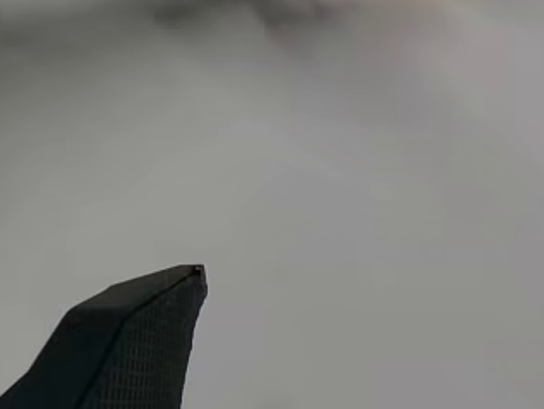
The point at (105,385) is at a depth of 7.0 cm.
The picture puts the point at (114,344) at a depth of 7.3 cm.
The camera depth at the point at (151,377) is 8.4 cm.
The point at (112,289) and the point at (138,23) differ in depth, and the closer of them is the point at (112,289).
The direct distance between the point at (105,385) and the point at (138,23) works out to 25.8 cm.
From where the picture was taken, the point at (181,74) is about 27.9 cm away.
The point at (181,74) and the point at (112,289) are 19.9 cm apart.
